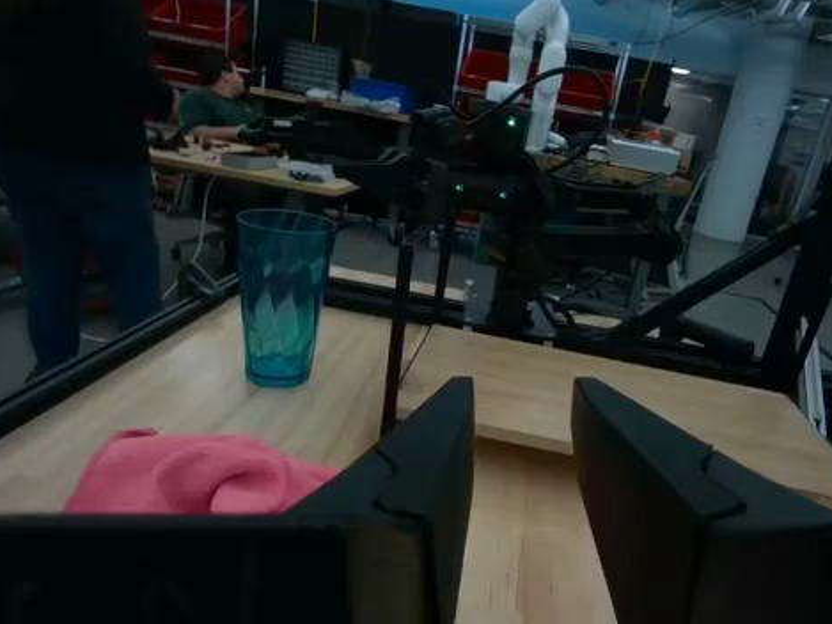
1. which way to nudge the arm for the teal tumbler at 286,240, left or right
left
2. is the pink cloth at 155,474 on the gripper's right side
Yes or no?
No
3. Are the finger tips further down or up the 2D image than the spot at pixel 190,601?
Up
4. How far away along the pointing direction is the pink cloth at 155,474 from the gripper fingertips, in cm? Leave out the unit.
20.6
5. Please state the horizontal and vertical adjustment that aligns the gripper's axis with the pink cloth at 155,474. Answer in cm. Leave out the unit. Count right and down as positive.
-21.7, 16.5
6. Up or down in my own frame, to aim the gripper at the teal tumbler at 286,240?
down
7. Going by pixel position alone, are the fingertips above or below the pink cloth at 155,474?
Above
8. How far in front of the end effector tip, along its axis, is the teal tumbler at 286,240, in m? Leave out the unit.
0.384
